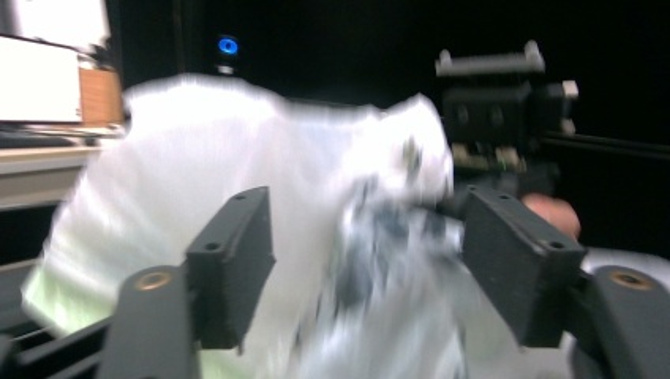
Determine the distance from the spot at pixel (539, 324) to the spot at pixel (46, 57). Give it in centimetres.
roughly 200.9 centimetres
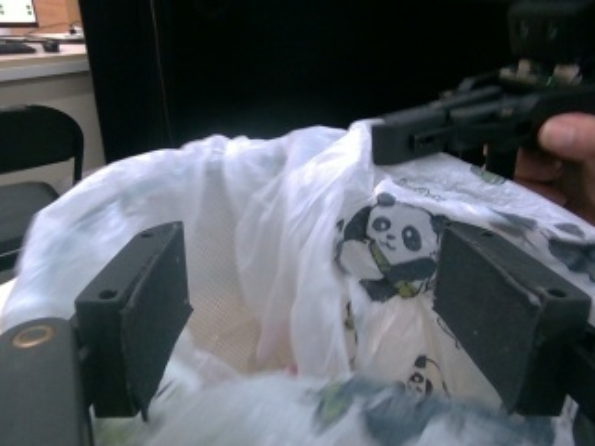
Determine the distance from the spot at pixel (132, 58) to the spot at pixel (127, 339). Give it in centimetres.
roughly 157.8 centimetres
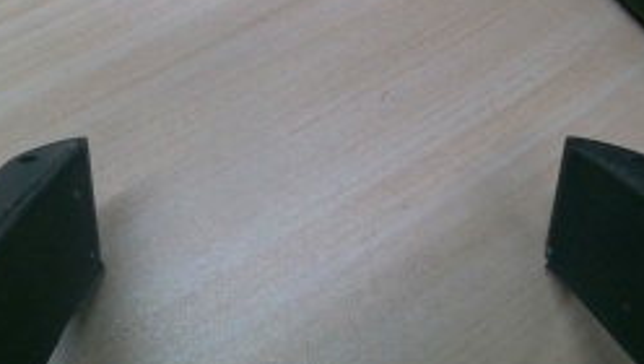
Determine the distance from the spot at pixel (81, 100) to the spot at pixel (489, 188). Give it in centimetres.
roughly 10.2 centimetres
